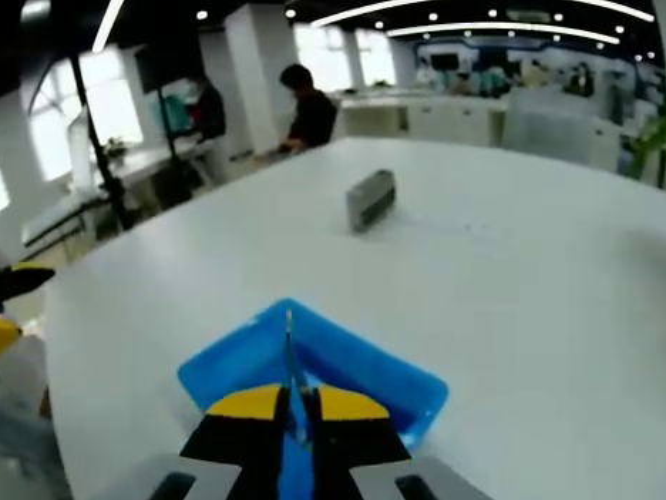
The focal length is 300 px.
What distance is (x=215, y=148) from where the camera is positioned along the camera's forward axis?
2.270 meters

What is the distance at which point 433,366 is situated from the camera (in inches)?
9.69

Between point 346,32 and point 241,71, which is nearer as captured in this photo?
point 241,71

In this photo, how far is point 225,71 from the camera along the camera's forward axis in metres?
3.735

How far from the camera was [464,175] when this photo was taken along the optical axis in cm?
64.6

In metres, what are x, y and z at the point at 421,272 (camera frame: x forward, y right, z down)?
(0.368, 0.112, 0.029)

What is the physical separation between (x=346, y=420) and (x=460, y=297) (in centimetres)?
27.9

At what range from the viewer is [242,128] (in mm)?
4204

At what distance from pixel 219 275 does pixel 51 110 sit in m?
4.120

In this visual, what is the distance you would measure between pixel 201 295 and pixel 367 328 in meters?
0.228

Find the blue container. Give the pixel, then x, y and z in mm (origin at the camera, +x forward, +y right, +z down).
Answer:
[333, 359], at (249, 2, 95)

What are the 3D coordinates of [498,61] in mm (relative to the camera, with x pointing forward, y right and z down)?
(3752, 2887, -3040)

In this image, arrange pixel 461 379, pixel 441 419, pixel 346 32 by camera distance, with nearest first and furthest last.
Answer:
pixel 441 419
pixel 461 379
pixel 346 32

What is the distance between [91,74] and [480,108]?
14.515ft

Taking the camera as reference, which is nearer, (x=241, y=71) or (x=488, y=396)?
(x=488, y=396)

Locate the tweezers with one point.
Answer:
(291,368)

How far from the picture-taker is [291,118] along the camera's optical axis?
3.701m

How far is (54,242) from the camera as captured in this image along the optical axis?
2697 mm

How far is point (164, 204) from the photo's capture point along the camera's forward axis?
236.5 centimetres
